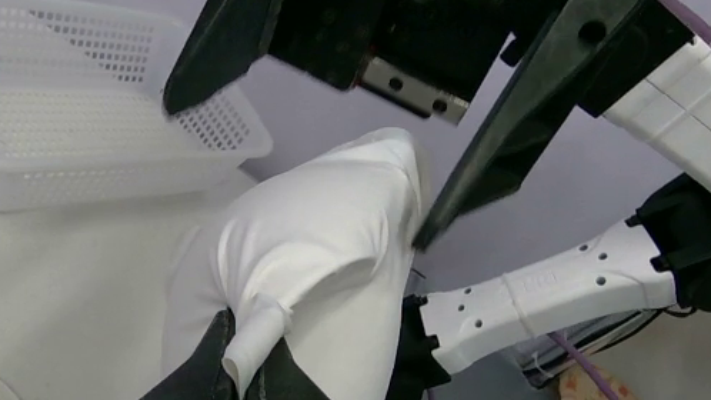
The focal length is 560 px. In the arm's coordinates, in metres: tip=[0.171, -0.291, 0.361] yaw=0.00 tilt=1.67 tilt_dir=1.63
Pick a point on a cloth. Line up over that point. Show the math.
Cloth: at (309, 257)
Where the gripper would land: (251, 324)
Gap right in the image ~ 0.004 m
Gap up in the image ~ 0.005 m
Image right, in the arm's axes = (cos(yaw), sin(yaw)) = (cos(0.00), sin(0.00)) = (1.000, 0.000)
Image up, in the arm's axes = (-sin(yaw), cos(yaw)) = (0.000, 1.000)
Move = gap right * image right + gap up * image up = 0.004 * (1.000, 0.000) + 0.005 * (0.000, 1.000) = (0.004, 0.005) m
Target = tip + move = (0.171, -0.291) + (0.004, 0.005) = (0.175, -0.286) m
Length of the move = sqrt(0.004**2 + 0.005**2) = 0.006 m
Already lined up (within 0.02 m)? 0.006 < 0.02, so yes
